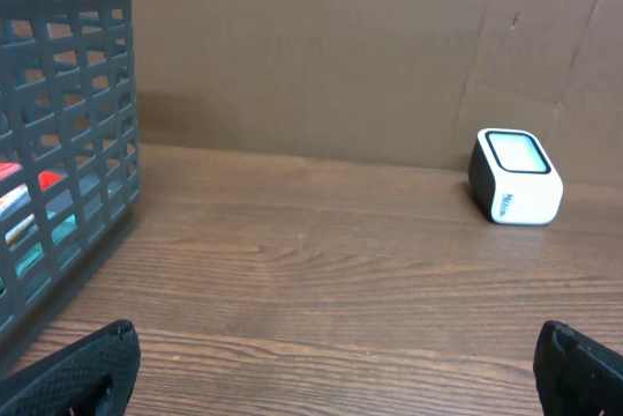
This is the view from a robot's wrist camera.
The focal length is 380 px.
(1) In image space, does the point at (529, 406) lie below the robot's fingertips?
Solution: Yes.
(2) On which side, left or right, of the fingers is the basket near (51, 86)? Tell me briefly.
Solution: Left, judging by the image.
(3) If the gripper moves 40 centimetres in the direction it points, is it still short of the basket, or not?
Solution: no
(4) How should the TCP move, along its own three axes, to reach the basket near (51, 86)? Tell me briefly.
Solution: Go 18.7 centimetres left, 3.7 centimetres up and 18.8 centimetres forward.
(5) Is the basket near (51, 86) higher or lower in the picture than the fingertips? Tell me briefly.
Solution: In the picture, the basket near (51, 86) appears higher than the fingertips.
